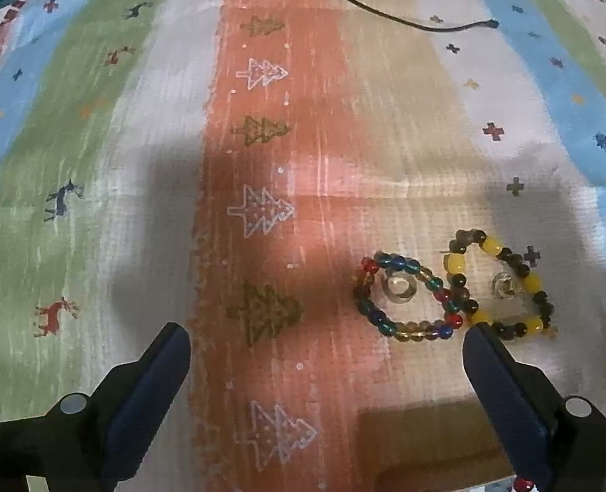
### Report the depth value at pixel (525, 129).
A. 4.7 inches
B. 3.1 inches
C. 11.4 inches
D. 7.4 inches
C

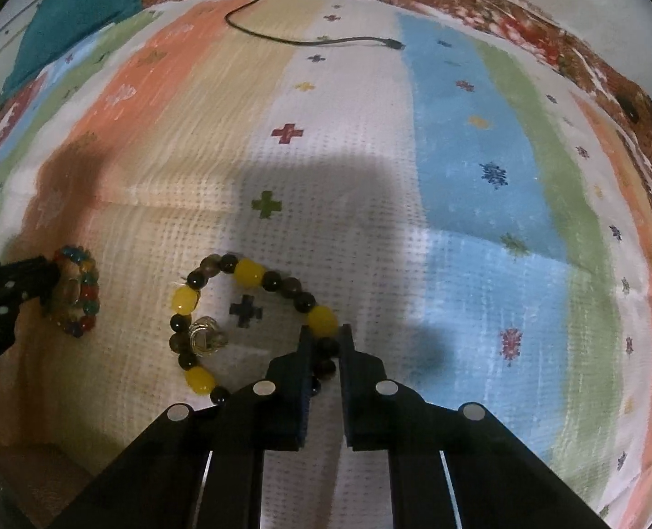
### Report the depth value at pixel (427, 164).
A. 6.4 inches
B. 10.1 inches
A

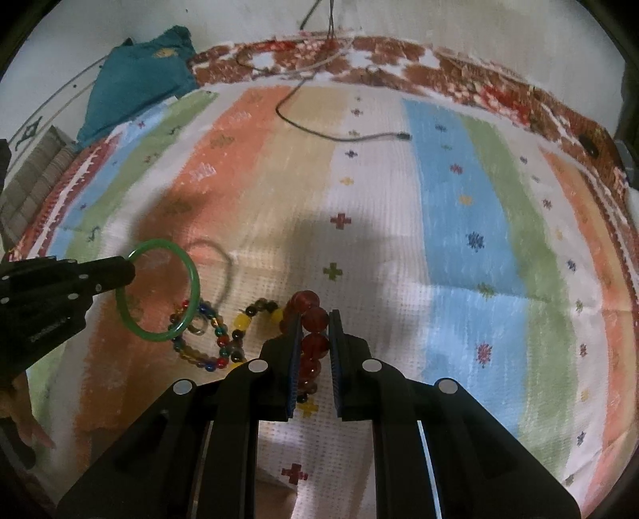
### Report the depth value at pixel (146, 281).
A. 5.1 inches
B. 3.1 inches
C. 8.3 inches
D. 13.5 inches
C

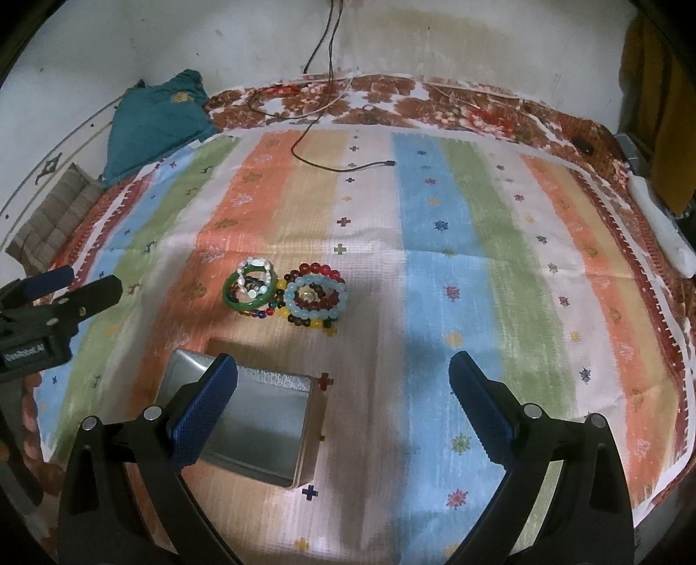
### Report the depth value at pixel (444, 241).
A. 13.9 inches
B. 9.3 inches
A

